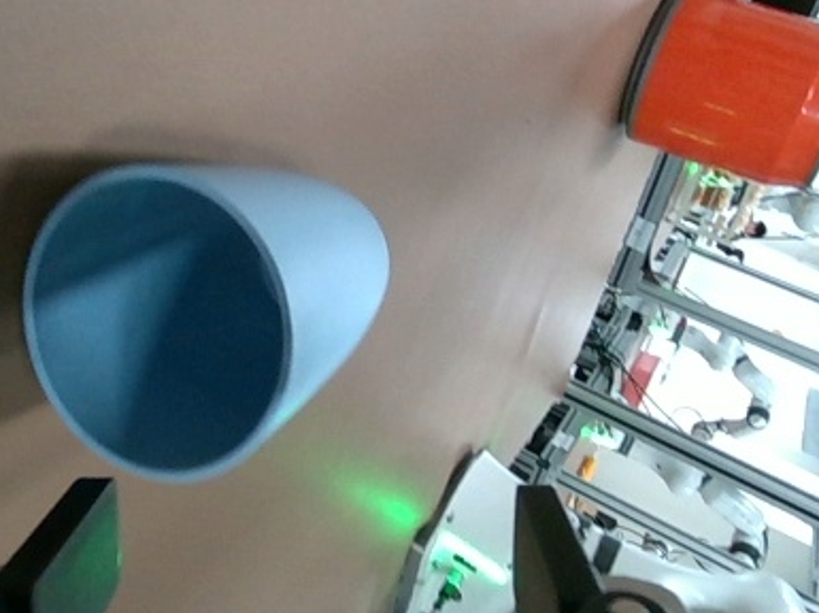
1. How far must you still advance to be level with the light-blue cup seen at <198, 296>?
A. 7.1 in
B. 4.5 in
B
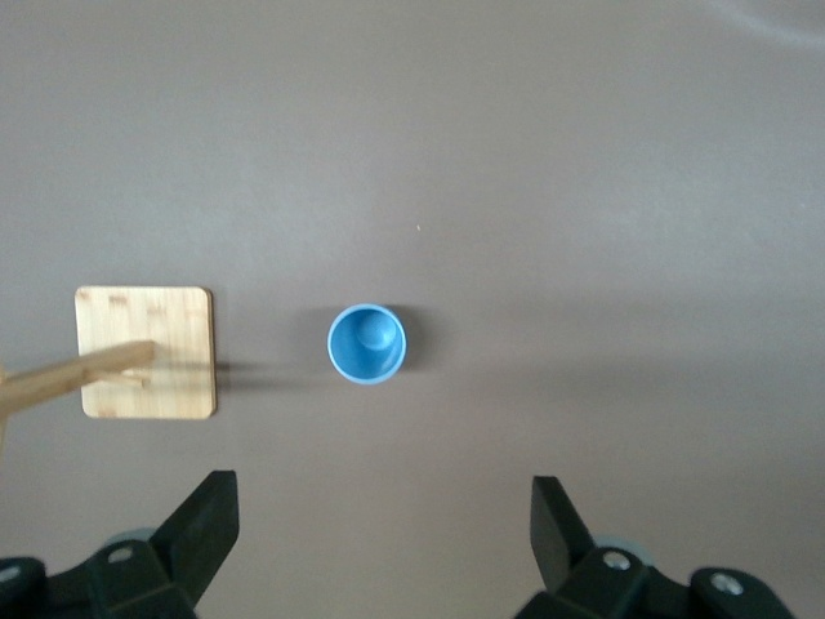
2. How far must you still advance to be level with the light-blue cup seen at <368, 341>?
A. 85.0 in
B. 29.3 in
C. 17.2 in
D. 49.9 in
C
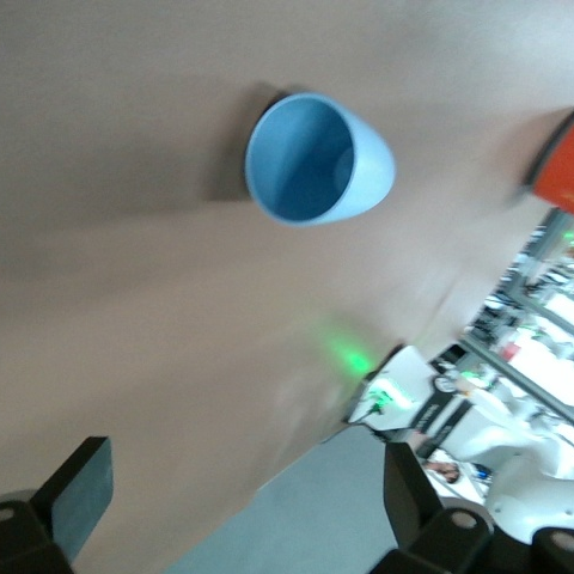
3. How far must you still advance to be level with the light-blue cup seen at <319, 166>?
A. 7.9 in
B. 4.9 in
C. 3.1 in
A
